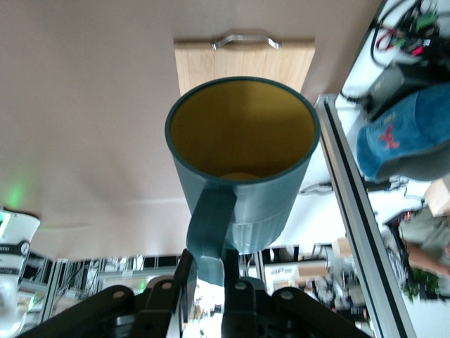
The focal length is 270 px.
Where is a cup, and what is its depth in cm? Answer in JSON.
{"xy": [242, 134], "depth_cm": 19.5}
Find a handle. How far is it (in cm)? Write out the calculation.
Position in the image: (214, 208)
Edge pixels: (188, 233), (224, 238)
Apparent span = √((224 - 188)² + (238 - 233)²) = 36 px
True span ≈ 1.7 cm
Distance = focal length · true span / apparent span = 270 · 1.7 / 36 = 12.8 cm
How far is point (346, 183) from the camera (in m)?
0.49
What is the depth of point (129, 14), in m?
0.40
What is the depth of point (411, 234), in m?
1.40
